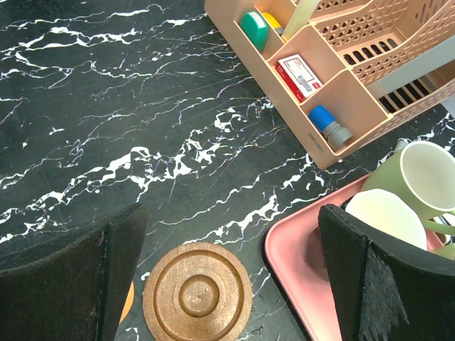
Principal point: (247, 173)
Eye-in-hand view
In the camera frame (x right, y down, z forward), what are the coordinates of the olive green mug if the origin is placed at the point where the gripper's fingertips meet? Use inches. [8.0, -0.7, 7.9]
